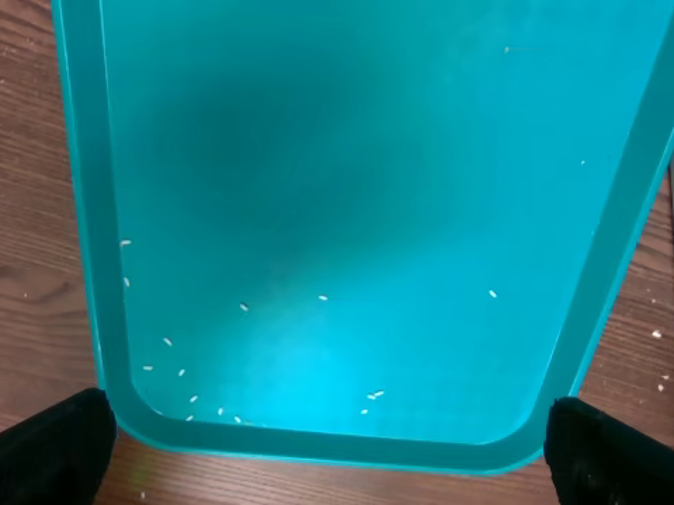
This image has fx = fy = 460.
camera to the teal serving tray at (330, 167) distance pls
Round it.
25 centimetres
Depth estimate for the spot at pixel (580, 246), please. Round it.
26 centimetres
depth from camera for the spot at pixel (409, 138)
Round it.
24 centimetres
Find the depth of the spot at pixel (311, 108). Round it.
23 centimetres
